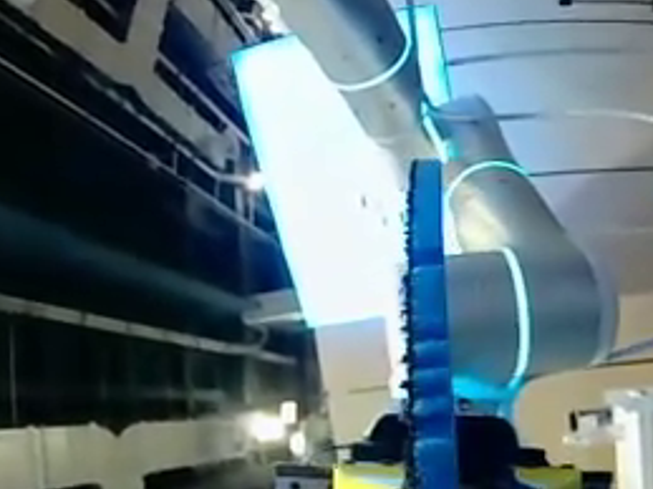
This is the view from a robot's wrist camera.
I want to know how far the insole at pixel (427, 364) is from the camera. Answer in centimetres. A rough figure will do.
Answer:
Estimated at 8 centimetres.
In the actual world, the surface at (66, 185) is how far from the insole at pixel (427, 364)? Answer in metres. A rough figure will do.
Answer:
It comes to 4.95 metres.
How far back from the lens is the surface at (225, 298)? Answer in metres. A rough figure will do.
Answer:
5.90 metres from the camera.
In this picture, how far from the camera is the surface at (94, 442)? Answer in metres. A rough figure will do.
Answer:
I'd estimate 3.97 metres.
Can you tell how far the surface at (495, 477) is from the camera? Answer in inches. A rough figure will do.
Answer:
7 inches.
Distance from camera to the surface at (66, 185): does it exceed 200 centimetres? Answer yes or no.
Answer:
yes
